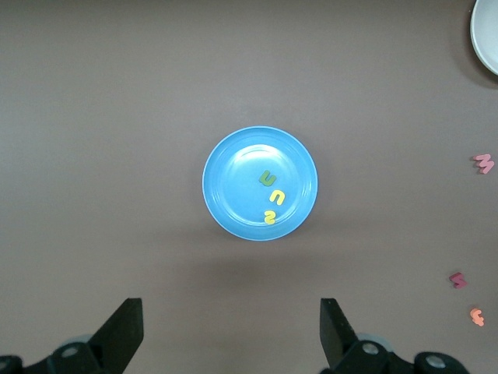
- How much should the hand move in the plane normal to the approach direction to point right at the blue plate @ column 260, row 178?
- 2.5cm to the right and 5.0cm up should do it.
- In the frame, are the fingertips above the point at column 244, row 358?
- Yes.
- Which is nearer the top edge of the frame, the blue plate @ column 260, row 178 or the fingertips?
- The blue plate @ column 260, row 178 is nearer the top of the frame than the fingertips.
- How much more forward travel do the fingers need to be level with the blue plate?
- I'd say 37.6cm.
